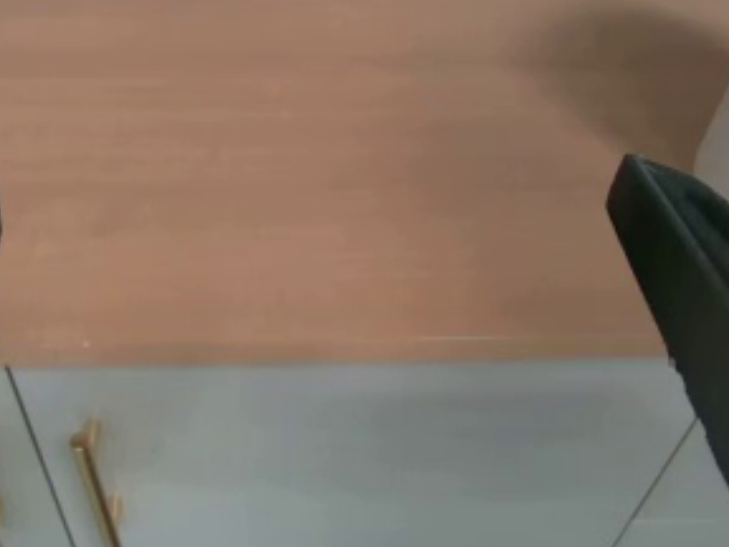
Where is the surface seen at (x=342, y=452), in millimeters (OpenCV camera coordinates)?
(-16, 109, 512)

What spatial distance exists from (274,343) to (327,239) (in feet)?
0.260

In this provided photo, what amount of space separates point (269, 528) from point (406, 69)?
34.5 centimetres

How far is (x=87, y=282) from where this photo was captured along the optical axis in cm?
42.0

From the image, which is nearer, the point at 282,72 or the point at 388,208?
the point at 388,208

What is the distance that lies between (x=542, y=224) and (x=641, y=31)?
25.3 centimetres

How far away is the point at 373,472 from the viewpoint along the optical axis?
0.538 metres

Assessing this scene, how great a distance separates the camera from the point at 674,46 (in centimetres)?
63.4

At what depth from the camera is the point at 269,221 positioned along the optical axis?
0.465m

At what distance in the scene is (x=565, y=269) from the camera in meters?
0.458

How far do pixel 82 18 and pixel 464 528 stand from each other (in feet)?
1.587

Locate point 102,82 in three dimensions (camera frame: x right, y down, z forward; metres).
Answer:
(-0.185, -0.135, 0.548)

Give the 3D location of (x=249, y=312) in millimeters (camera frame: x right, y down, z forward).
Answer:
(-60, 20, 416)

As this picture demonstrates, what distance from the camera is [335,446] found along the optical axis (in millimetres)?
506

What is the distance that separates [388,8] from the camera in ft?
2.130

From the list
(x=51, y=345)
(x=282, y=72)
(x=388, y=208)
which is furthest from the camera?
(x=282, y=72)

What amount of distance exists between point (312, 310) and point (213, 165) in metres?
0.130

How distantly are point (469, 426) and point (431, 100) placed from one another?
0.217m

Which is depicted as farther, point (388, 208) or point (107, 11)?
point (107, 11)

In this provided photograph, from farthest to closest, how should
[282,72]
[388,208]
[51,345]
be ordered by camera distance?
1. [282,72]
2. [388,208]
3. [51,345]

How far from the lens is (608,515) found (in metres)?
0.628

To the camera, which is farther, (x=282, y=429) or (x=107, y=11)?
(x=107, y=11)

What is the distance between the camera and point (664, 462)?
0.565m
